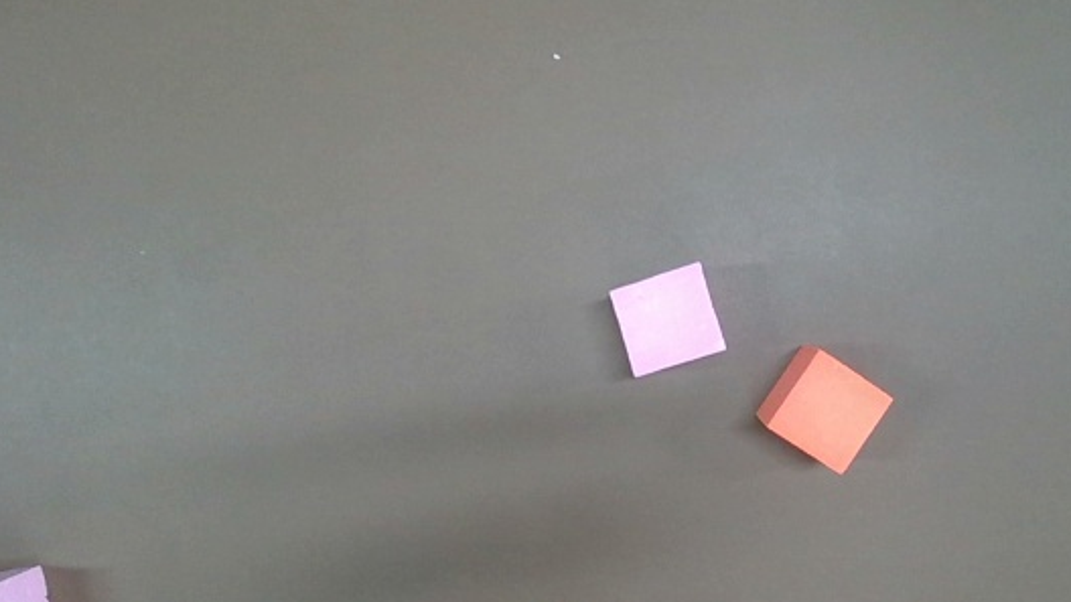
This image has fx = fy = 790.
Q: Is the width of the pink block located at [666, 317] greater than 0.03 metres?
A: yes
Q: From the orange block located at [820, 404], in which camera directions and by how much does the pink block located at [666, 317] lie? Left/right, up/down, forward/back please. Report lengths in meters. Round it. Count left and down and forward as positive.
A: [0.10, -0.06, 0.00]
